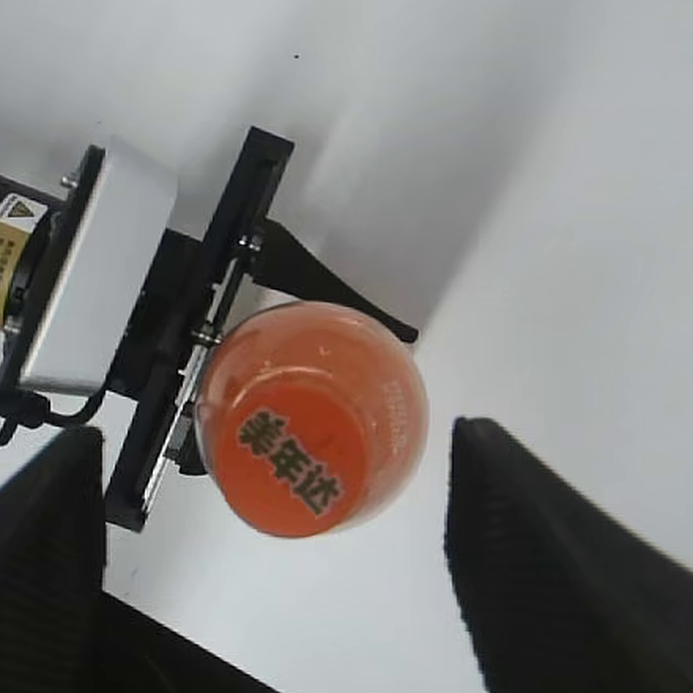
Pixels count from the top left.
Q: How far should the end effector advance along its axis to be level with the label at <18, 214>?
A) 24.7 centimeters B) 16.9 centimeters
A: B
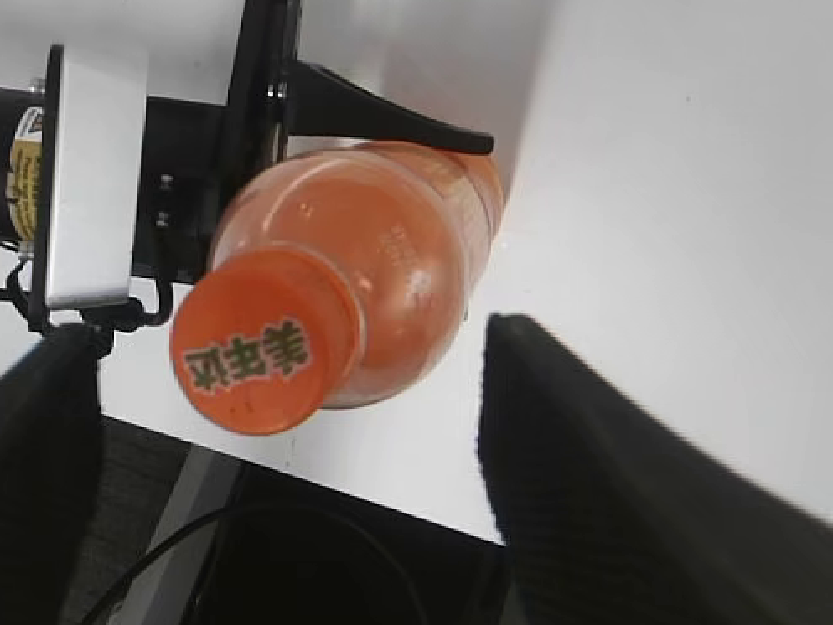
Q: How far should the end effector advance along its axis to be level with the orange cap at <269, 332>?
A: 1.4 centimeters
